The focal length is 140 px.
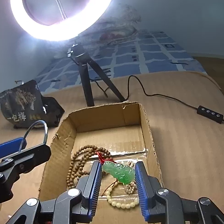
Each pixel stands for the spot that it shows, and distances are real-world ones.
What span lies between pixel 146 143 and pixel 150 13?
1442 millimetres

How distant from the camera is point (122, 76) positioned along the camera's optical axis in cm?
53.3

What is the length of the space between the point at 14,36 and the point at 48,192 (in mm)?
969

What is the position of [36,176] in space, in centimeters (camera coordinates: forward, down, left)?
(26.4, 14.0, 17.5)

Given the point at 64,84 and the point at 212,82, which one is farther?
the point at 64,84

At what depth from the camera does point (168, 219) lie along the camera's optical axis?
0.05 m

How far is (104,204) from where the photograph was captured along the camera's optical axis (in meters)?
0.19

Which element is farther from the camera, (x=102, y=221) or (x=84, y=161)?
(x=84, y=161)

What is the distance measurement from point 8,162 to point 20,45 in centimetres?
98.3

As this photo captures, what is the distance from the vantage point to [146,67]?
1.823 ft

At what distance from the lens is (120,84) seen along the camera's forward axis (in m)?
0.47

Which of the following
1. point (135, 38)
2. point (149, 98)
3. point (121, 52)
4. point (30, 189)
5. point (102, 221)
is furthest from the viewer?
point (135, 38)

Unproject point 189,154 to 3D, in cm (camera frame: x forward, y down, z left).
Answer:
(22.4, 7.6, -14.4)

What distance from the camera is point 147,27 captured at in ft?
4.11

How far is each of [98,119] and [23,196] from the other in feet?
0.82

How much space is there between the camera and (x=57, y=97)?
509 millimetres

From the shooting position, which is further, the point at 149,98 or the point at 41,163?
the point at 149,98

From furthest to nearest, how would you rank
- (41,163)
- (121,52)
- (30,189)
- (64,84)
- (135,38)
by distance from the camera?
(135,38) > (121,52) > (64,84) > (30,189) > (41,163)

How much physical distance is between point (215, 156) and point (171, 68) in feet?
1.33

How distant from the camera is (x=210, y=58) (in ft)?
4.21

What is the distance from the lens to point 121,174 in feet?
0.37

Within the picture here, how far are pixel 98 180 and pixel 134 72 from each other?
50.3 centimetres

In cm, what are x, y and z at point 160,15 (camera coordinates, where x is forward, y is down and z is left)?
(114.3, -101.1, -47.6)
